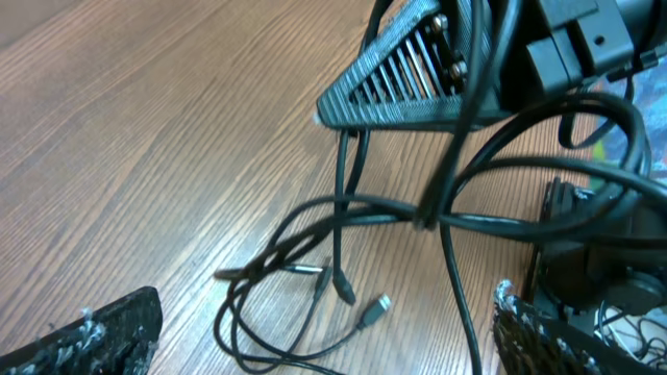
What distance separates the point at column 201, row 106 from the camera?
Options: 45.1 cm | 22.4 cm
45.1 cm
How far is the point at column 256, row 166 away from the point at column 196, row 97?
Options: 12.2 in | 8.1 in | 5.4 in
5.4 in
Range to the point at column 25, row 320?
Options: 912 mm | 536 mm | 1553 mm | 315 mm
315 mm
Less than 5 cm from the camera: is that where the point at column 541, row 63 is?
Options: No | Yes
No
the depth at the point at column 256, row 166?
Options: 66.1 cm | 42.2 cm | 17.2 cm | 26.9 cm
42.2 cm
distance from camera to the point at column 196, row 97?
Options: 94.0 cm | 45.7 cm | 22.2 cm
45.7 cm
